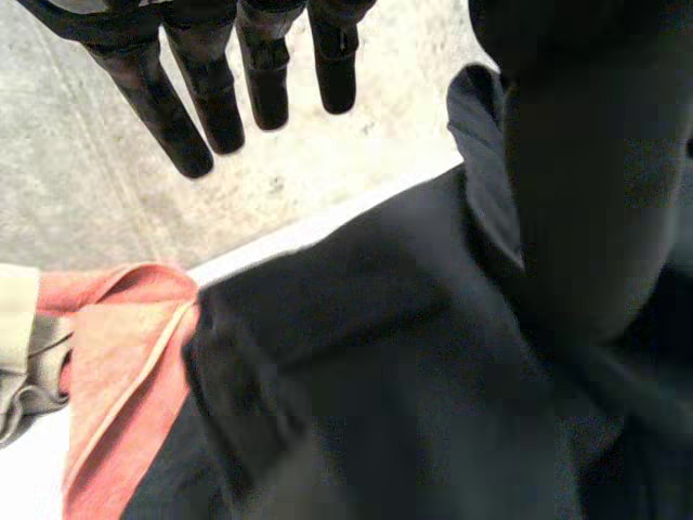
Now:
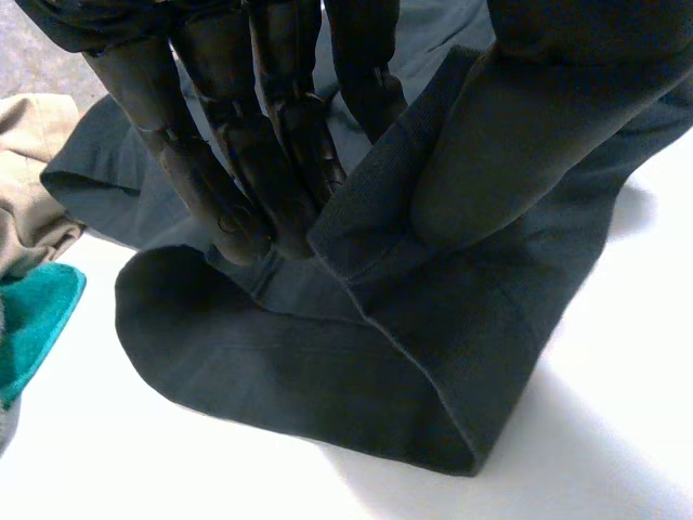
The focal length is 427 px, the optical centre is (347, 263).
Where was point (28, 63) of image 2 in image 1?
[25, 206]
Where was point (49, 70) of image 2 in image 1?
[44, 216]
